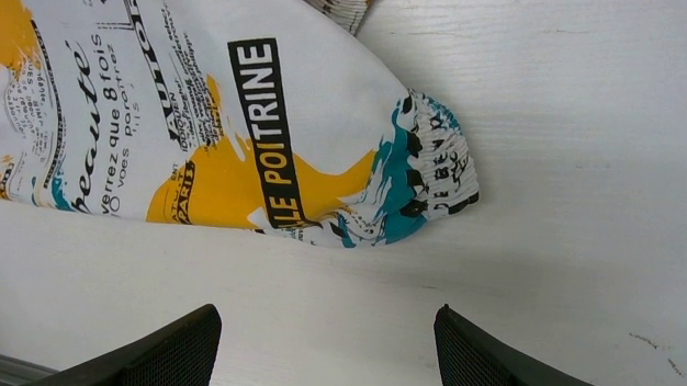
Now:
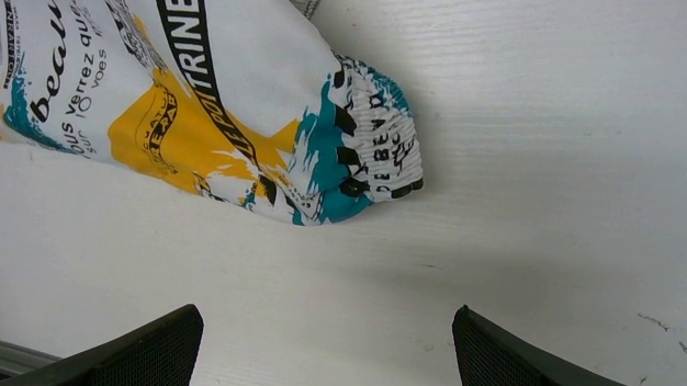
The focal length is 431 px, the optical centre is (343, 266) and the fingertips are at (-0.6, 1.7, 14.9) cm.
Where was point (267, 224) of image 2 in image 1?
[286, 244]
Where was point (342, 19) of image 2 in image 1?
[382, 42]
